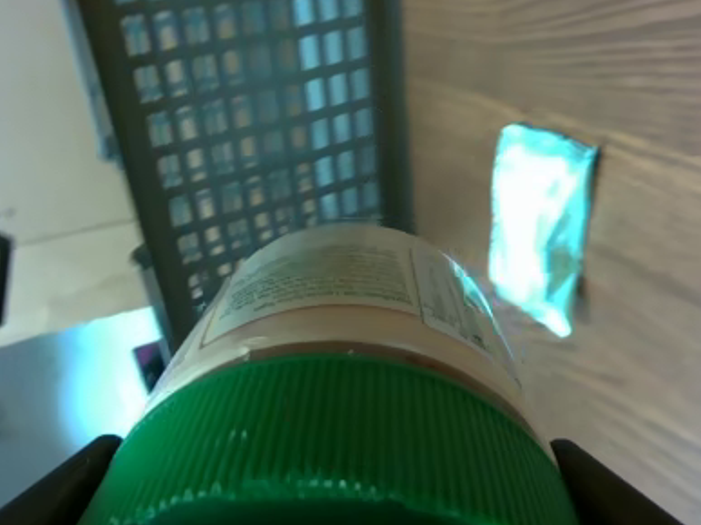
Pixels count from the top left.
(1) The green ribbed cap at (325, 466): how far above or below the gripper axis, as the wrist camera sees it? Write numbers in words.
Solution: Up three centimetres
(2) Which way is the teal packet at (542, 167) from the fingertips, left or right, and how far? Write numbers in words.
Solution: Right thirteen centimetres
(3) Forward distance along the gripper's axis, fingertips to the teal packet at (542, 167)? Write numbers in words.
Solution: Twenty-nine centimetres
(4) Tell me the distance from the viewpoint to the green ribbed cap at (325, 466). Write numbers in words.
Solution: Six centimetres
